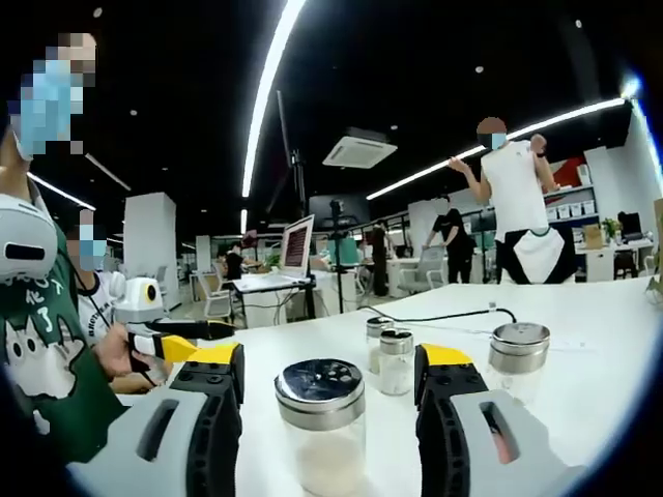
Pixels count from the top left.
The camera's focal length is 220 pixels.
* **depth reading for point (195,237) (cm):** 478
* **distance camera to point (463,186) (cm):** 484
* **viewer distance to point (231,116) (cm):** 218
